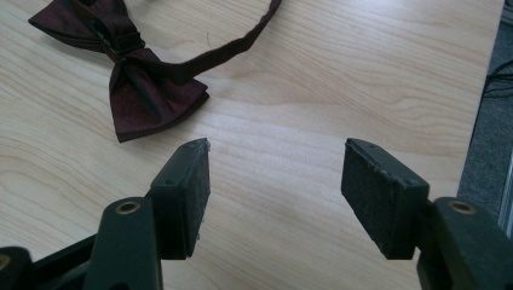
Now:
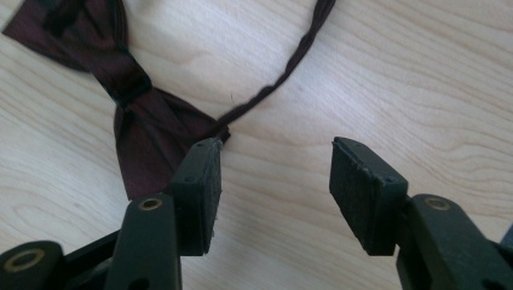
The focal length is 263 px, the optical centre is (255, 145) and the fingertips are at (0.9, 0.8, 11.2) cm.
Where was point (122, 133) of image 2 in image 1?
[116, 89]
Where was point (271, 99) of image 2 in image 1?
[242, 70]
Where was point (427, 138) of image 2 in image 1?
[373, 94]
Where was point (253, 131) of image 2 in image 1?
[229, 95]
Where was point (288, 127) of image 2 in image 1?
[258, 91]
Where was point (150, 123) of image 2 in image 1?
[140, 76]
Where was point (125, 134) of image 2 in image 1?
[118, 88]
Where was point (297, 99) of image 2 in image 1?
[263, 70]
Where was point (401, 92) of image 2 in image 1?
[344, 62]
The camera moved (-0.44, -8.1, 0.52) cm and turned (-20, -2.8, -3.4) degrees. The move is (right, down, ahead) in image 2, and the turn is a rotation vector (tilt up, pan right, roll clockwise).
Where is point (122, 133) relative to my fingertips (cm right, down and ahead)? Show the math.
Same point in image 1: (116, 89)
Lens distortion: small
Corrected for the turn = (116, 89) rotated by (20, 2.8, 3.4) degrees = (119, -26)
Shift in y = -26 - 133 = -159 px
Pixels from centre = -26 - 145 = -171 px
Depth = (focal length * move down - pixels from centre * move ahead) / shift = (263 * (-8.1) - (-171) * 0.52) / (-159) = (-2130.3 - (-88.92)) / (-159) = -2041.38 / (-159) = 12.8 cm
Right of the camera = (x - centre x) * depth / focal length = (122 - 255) * 12.8 / 263 = -6.5 cm
Down from the camera = (y - centre y) * depth / focal length = (133 - 145) * 12.8 / 263 = -0.6 cm
Offset = (right, down, depth) - fingertips = (-6.5, -0.6, 12.8) - (0.9, 0.8, 11.2) = (-7.4, -1.4, 1.6) cm
Between the fingers? no
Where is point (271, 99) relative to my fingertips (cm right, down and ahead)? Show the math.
Same point in image 1: (242, 70)
Lens distortion: small
Corrected for the turn = (242, 70) rotated by (20, 2.8, 3.4) degrees = (262, -46)
Shift in y = -46 - 99 = -145 px
Pixels from centre = -46 - 145 = -191 px
Depth = (focal length * move down - pixels from centre * move ahead) / shift = (263 * (-8.1) - (-191) * 0.52) / (-145) = (-2130.3 - (-99.32)) / (-145) = -2030.98 / (-145) = 14.0 cm
Right of the camera = (x - centre x) * depth / focal length = (271 - 255) * 14.0 / 263 = 0.9 cm
Down from the camera = (y - centre y) * depth / focal length = (99 - 145) * 14.0 / 263 = -2.4 cm
Offset = (right, down, depth) - fingertips = (0.9, -2.4, 14.0) - (0.9, 0.8, 11.2) = (0.0, -3.2, 2.8) cm
Between the fingers? no
